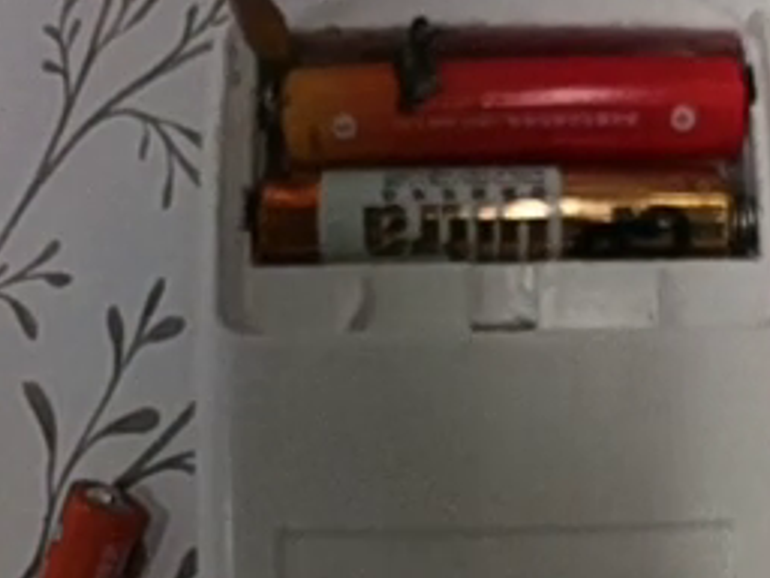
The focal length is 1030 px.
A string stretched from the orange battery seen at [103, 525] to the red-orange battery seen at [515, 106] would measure 70mm.
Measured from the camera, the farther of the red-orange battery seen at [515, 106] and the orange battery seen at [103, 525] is the orange battery.
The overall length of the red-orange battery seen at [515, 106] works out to 42mm.
